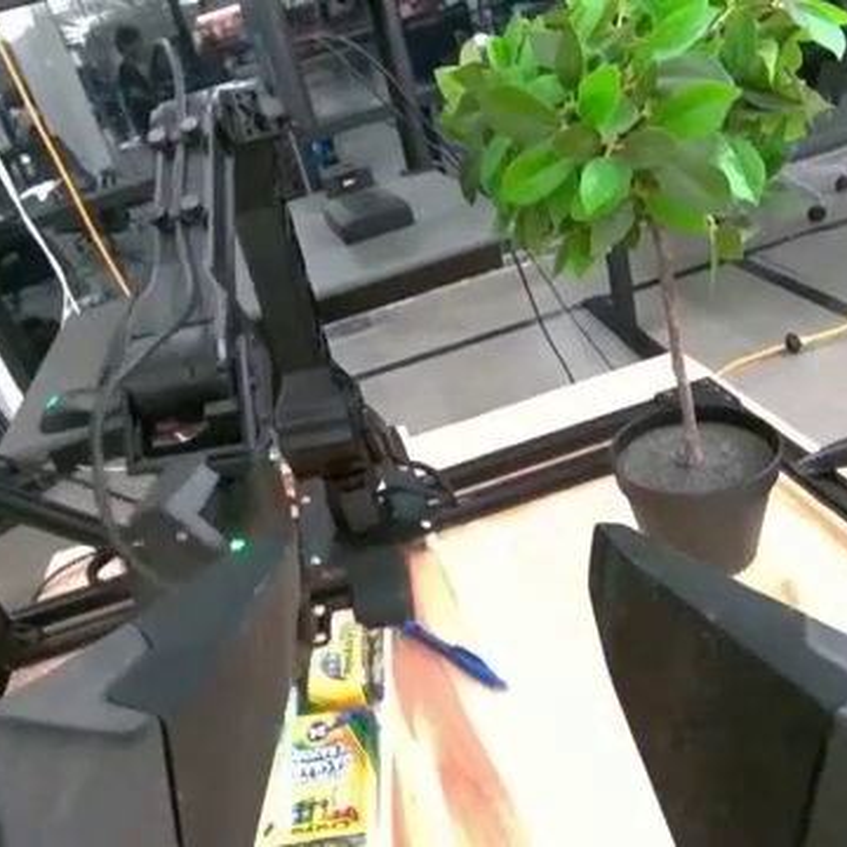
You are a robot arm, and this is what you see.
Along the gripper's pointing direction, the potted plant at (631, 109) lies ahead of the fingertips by 32 cm.
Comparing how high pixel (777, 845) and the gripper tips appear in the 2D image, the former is lower.
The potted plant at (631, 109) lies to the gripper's right.
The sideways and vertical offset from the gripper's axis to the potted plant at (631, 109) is 11 cm right and 7 cm up.
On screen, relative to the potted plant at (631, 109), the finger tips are lower.
